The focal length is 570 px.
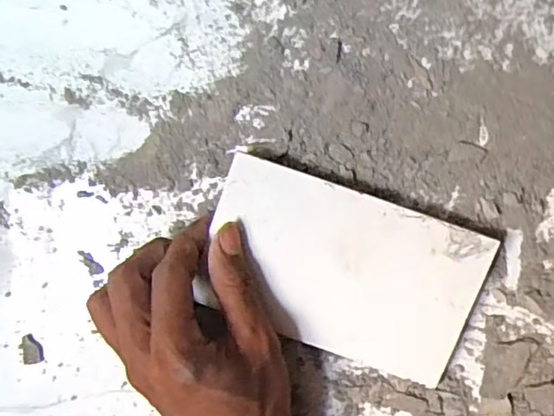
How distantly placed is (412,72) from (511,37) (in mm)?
53

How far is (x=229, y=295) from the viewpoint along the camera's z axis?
297mm

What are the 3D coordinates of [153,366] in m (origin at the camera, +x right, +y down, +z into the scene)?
(-0.059, 0.076, 0.272)

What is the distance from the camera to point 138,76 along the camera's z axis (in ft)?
1.065

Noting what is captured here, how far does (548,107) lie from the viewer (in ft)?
0.981

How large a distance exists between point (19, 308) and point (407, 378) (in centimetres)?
23.3

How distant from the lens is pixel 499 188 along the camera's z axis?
305 mm

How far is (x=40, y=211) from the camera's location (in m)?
0.336

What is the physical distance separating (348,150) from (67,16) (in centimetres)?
17.6

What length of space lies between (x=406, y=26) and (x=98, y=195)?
7.72 inches

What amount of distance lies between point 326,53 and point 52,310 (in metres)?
0.222

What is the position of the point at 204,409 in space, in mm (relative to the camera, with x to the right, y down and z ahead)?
(-35, 97, 275)

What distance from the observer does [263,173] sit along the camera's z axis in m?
0.301

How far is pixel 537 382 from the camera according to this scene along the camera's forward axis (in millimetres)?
314

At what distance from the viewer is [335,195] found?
0.299 meters

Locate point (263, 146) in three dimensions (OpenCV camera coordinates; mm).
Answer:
(-7, -34, 318)

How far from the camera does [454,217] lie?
1.032 feet

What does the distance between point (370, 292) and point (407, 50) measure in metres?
0.131
